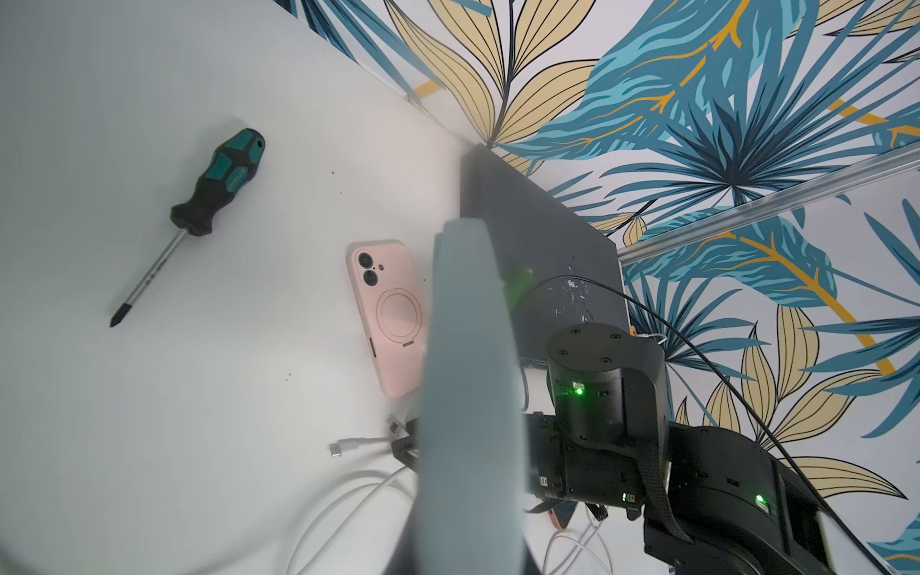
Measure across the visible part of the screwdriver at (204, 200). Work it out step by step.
Physical span ≈ 16.9 cm
Endpoints: (109, 325), (258, 132)
Span in pixels = √((258 − 109)² + (325 − 132)²) = 244 px
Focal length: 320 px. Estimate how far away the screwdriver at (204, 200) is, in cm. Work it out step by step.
Distance from the camera = focal length × physical span ÷ span in pixels = 320 × 16.9 ÷ 244 = 22.2 cm
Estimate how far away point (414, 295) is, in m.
0.367
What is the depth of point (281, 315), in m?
0.277
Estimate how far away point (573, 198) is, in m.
0.688
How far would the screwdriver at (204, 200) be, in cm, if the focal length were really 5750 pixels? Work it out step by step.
Distance from the camera = focal length × physical span ÷ span in pixels = 5750 × 16.9 ÷ 244 = 398.3 cm
